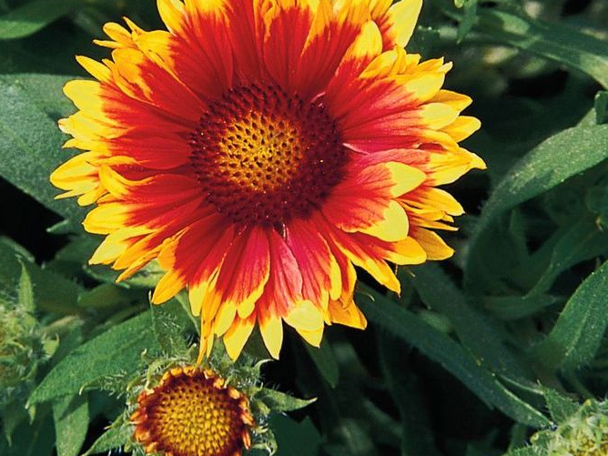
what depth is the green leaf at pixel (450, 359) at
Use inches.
It's 11.5 inches away.

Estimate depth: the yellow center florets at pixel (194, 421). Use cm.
Somewhere near 25.6 centimetres.

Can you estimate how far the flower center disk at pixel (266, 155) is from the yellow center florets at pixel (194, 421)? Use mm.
Roughly 48 millimetres.

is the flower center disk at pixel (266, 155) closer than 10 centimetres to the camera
No.

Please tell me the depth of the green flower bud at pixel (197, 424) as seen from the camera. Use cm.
The camera is 25.6 centimetres from the green flower bud at pixel (197, 424).

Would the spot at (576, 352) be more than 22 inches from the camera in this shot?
No.

